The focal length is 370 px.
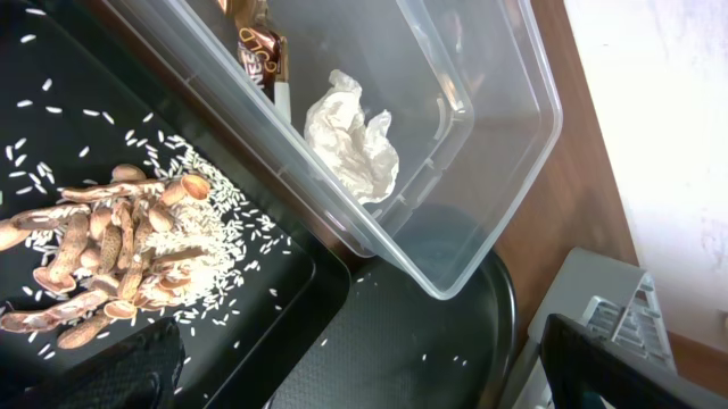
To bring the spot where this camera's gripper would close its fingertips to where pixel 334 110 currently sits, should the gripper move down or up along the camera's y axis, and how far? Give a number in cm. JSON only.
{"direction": "up", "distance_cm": 9.6}

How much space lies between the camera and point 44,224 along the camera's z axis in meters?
0.196

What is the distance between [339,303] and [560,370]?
0.693 ft

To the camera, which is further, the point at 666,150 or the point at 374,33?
the point at 666,150

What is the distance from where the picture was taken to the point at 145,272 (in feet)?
0.723

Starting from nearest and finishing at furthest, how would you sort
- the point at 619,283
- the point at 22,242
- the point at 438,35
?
1. the point at 22,242
2. the point at 438,35
3. the point at 619,283

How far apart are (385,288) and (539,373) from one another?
1.029 ft

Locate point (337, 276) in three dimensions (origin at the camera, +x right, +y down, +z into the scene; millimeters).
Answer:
(-22, 58, 300)

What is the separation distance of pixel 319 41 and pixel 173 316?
22.0cm

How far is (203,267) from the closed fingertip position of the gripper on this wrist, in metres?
0.186

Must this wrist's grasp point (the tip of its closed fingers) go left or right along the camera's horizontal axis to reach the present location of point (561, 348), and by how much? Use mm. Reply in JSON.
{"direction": "right", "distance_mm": 47}

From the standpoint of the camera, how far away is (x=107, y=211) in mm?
209

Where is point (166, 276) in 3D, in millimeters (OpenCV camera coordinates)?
(-123, 44, 228)

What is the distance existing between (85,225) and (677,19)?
0.568 m

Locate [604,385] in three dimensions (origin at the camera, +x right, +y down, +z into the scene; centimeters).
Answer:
(4.7, 3.6, 7.2)

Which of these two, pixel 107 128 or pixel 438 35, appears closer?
pixel 107 128

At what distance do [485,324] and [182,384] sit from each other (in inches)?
14.11

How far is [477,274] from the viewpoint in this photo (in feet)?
1.460

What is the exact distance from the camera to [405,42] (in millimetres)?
315

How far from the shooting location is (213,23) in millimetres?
228

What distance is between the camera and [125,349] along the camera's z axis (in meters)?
0.074

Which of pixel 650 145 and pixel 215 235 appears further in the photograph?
pixel 650 145

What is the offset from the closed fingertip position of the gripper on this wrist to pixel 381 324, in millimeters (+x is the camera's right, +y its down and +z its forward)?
(18, 85, 273)

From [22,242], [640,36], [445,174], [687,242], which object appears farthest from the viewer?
[687,242]

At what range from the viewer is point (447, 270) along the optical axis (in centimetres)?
26.4

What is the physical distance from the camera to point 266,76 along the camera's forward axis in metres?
0.219

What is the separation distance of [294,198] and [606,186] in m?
0.588
